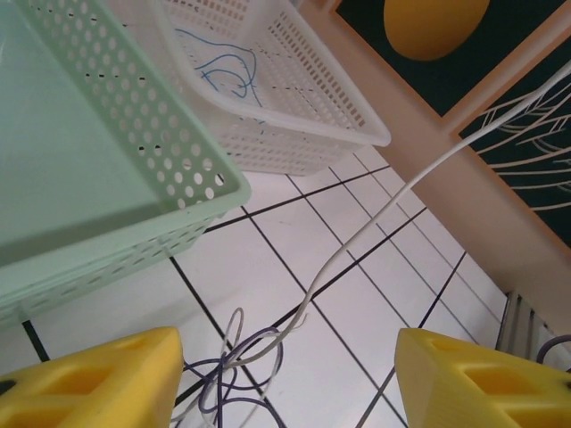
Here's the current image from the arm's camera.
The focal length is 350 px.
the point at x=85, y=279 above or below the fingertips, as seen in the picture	Above
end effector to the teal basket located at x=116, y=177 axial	20.0 centimeters
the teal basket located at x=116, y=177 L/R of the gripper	Left
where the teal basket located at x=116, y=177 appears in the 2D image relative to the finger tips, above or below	Above
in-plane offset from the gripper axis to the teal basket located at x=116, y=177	Left 13.9 centimeters and down 2.7 centimeters
